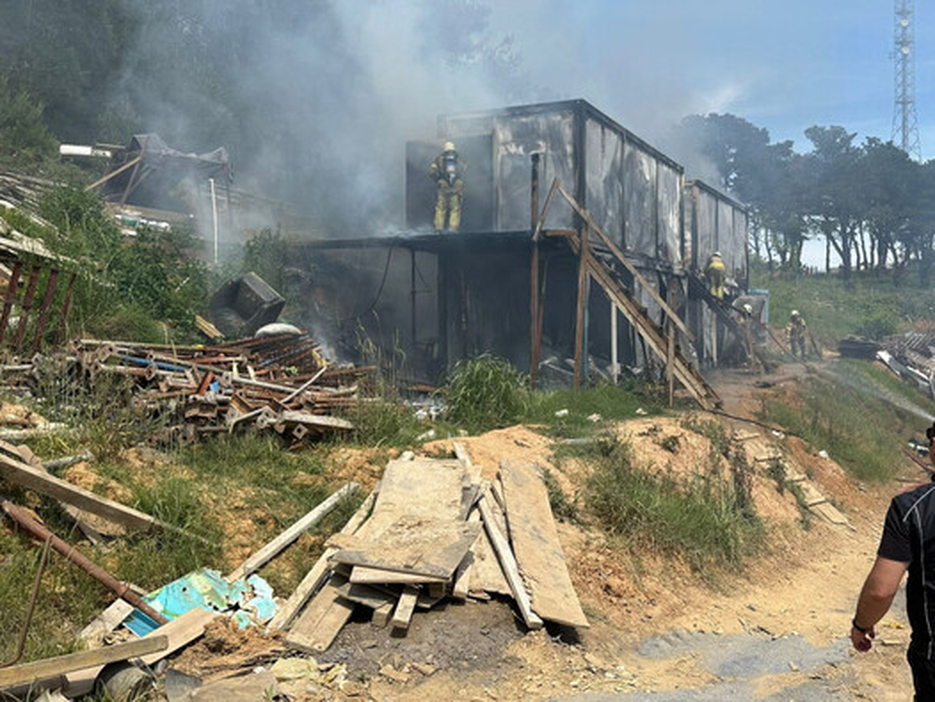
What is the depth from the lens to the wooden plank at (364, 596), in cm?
476.2
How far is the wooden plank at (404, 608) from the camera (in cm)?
462.1
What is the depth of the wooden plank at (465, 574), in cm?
504.3
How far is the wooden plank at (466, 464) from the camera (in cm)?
689.3
